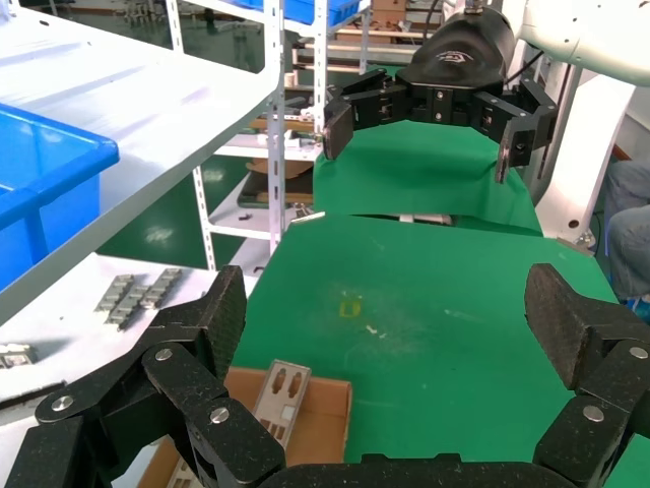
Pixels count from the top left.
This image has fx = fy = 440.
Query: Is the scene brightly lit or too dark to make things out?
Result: The scene is brightly lit, and things are easy to make out.
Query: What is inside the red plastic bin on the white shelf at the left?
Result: The plastic bin on the shelf at the left is blue, not red, and no contents can be seen in it.
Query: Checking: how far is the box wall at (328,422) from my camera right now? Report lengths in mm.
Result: 524 millimeters
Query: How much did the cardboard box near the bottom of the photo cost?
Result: The photo can't tell its price.
